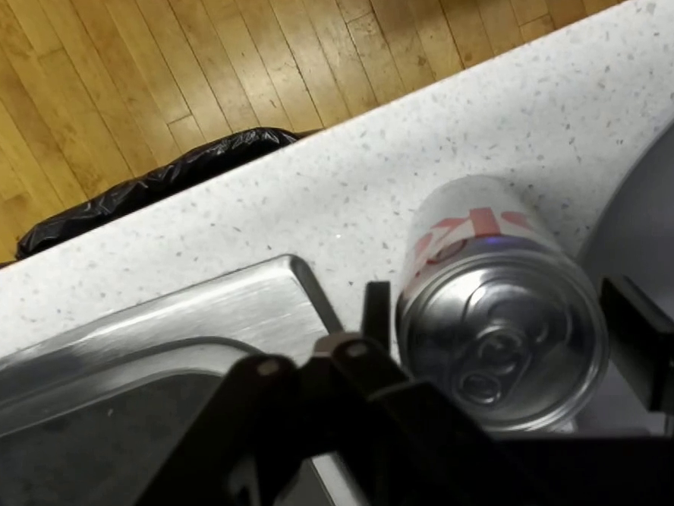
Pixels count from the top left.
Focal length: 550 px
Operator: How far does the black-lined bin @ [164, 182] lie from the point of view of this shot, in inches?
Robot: The depth is 24.4 inches.
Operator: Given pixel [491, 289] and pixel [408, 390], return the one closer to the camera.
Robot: The closer one is pixel [408, 390].
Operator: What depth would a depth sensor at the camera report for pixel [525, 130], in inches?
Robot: About 8.6 inches from the camera.
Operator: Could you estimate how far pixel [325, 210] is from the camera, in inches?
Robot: I'd estimate 9.6 inches.
